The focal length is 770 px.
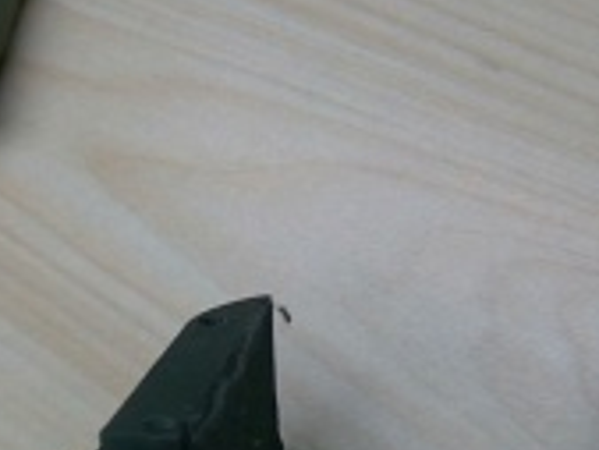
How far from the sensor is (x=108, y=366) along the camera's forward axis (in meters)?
0.125

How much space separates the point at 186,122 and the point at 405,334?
6.2cm

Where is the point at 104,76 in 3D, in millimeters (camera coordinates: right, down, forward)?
(-38, -29, 164)

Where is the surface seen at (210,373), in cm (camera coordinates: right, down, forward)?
(-0.8, 1.4, 7.4)

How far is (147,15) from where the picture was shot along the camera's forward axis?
0.568ft

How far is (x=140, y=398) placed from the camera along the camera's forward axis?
0.071 meters

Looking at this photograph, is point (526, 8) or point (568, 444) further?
point (526, 8)

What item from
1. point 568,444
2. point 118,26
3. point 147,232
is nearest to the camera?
point 568,444

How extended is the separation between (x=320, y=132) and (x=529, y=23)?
0.051m

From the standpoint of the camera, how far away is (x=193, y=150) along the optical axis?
0.149 m

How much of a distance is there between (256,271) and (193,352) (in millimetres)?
52

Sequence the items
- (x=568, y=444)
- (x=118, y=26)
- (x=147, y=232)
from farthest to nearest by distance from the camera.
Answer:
(x=118, y=26) → (x=147, y=232) → (x=568, y=444)

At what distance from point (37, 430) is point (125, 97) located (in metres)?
0.069

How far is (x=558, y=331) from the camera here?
0.383ft

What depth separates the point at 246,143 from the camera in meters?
0.149

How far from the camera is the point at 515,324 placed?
11.9cm

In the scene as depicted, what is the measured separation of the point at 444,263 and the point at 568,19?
65 mm

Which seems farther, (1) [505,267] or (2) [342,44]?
(2) [342,44]

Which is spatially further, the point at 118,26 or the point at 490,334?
the point at 118,26

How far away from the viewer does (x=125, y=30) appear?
6.75 inches

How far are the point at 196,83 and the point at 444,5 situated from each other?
5.4 cm

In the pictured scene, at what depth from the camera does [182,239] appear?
0.451ft

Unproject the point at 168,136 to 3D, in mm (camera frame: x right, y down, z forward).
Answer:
(-24, -16, 152)
